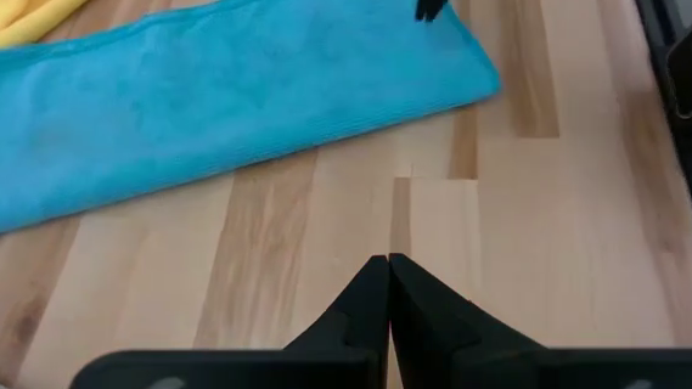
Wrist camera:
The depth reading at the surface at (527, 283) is 17.9 centimeters.
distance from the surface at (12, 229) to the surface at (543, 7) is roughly 35.3 centimeters
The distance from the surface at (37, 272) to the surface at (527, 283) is 25.7 centimeters.
